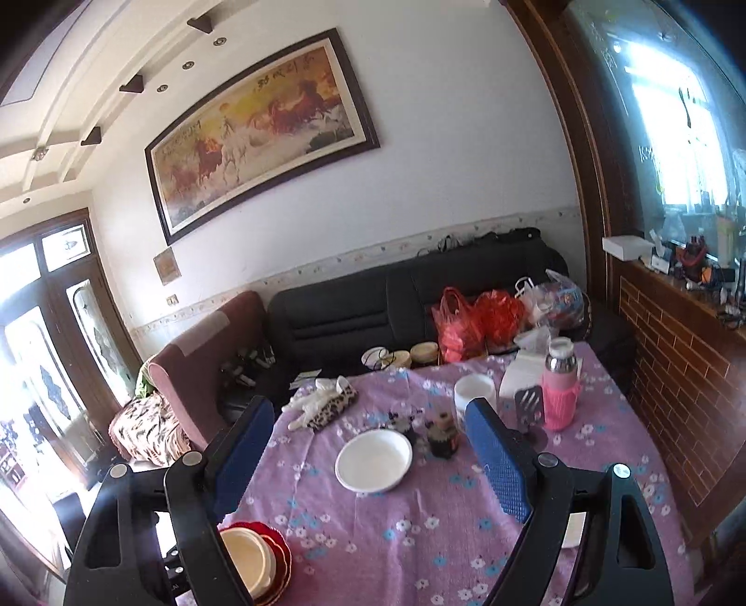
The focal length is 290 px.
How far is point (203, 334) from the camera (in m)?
1.461
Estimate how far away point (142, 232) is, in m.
2.028
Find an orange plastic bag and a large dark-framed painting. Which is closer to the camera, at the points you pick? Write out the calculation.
Orange plastic bag: pixel (459, 331), depth ≈ 124.9 cm
Large dark-framed painting: pixel (293, 114), depth ≈ 147.0 cm
Depths: 124.9 < 147.0
Answer: orange plastic bag
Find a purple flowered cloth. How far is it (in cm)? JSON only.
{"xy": [436, 539], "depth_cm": 35.9}
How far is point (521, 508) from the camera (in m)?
0.060
